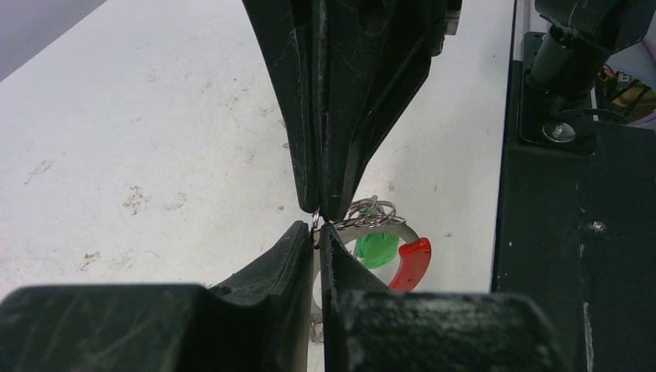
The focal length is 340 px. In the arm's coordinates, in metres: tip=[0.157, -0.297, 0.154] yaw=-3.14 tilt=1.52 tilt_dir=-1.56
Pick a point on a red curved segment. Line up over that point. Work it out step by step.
Red curved segment: at (415, 251)
Spot straight below the gripper: (314, 228)
Error right in the image ≈ 0.051 m
Error up in the image ≈ 0.007 m, ignoring height (the point only appears below the landing spot because of the viewpoint)
Image right, in the arm's axes = (cos(yaw), sin(yaw)) = (cos(-3.14), sin(-3.14)) = (-1.000, -0.002)
Image up, in the arm's axes = (-sin(yaw), cos(yaw)) = (0.002, -1.000)
Move = error right × image right + error up × image up = 0.051 × (-1.000, -0.002) + 0.007 × (0.002, -1.000) = (-0.051, -0.007) m
Goal = tip + move = (0.157, -0.297) + (-0.051, -0.007) = (0.106, -0.304) m
Length of the move = √((-0.051)² + (-0.007)²) = 0.051 m
Lined up to begin with (within 0.02 m)? 0.051 ≥ 0.02, so no
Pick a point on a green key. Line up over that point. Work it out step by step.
Green key: at (377, 247)
Spot straight below the gripper: (314, 228)
Error right in the image ≈ 0.029 m
Error up in the image ≈ 0.006 m, ignoring height (the point only appears below the landing spot because of the viewpoint)
Image right, in the arm's axes = (cos(yaw), sin(yaw)) = (cos(-3.14), sin(-3.14)) = (-1.000, -0.002)
Image up, in the arm's axes = (-sin(yaw), cos(yaw)) = (0.002, -1.000)
Move = error right × image right + error up × image up = 0.029 × (-1.000, -0.002) + 0.006 × (0.002, -1.000) = (-0.029, -0.006) m
Goal = tip + move = (0.157, -0.297) + (-0.029, -0.006) = (0.128, -0.303) m
Length of the move = √((-0.029)² + (-0.006)²) = 0.030 m
Lined up to begin with (within 0.02 m)? 0.030 ≥ 0.02, so no
